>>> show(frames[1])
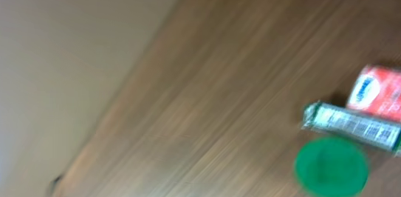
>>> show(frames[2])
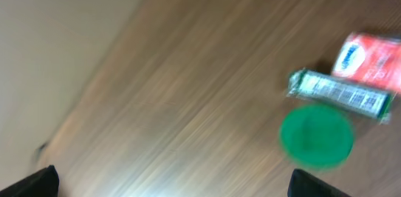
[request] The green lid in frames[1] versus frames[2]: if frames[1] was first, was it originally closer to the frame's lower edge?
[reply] Yes.
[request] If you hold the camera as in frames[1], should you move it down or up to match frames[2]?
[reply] Down.
